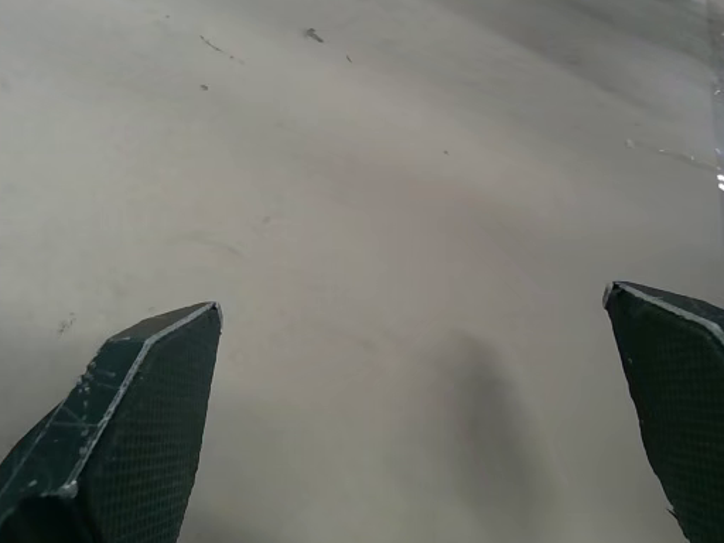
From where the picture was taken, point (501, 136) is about 18 cm away.
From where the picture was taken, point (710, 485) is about 7 cm away.
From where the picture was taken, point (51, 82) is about 15 cm away.
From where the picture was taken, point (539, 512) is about 11 cm away.
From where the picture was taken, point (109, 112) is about 14 cm away.
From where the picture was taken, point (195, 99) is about 15 cm away.
